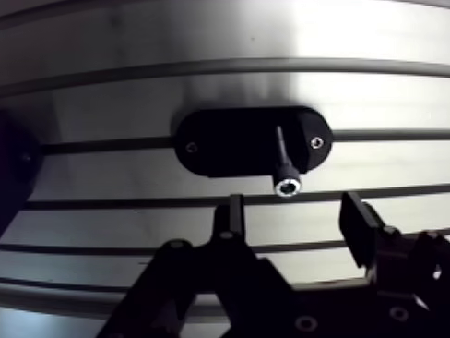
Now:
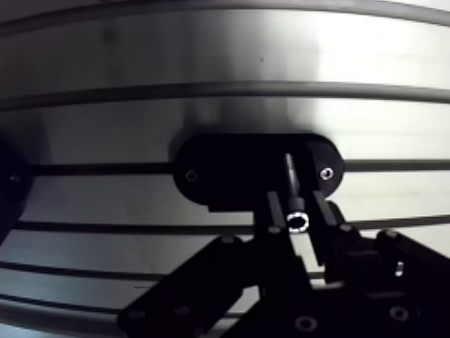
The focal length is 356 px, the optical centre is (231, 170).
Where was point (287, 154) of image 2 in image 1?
[278, 126]
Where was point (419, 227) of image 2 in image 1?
[407, 197]
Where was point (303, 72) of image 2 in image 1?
[293, 49]
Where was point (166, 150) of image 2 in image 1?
[168, 126]
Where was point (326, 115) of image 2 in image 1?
[315, 89]
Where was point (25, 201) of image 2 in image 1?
[34, 181]
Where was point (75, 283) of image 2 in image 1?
[81, 262]
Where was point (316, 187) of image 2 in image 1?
[306, 156]
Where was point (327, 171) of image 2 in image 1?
[317, 140]
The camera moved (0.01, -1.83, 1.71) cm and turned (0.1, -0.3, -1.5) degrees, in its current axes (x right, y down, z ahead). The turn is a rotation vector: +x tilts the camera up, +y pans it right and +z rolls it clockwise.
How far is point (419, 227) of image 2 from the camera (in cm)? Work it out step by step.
In image 1: (407, 197)
Lens distortion: too large to triangulate
Estimated depth ≈ 24.7 cm
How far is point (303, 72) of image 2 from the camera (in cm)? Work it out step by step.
In image 1: (293, 49)
Lens distortion: too large to triangulate
Estimated depth ≈ 18.9 cm
